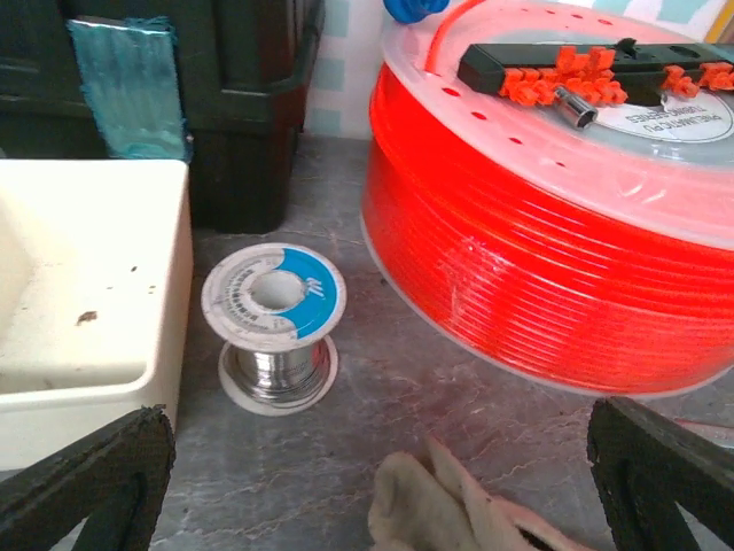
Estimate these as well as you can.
Ranking the beige cloth at <459, 506> and the point at <88, 255> by distance from the camera, which comes out farther?
the point at <88, 255>
Which is the closer of the two, the point at <491, 132> or the point at <438, 457>?
the point at <438, 457>
Give the depth of the point at <41, 242> relative to the camera. Report lengths in centimeters.
about 26.8cm
Quick one: depth of the point at <207, 121> (centimeters)?
about 23.5cm
What is the depth value of the point at <70, 176> (centimeters)?
about 23.9cm
Judging from the image, how far is the point at <405, 385> from the point at <70, 176> (centimeters)?
about 21.6cm
Work out how far the point at <405, 385> is from the camera's viewpoint. Report lengths in centimeters.
about 24.9cm
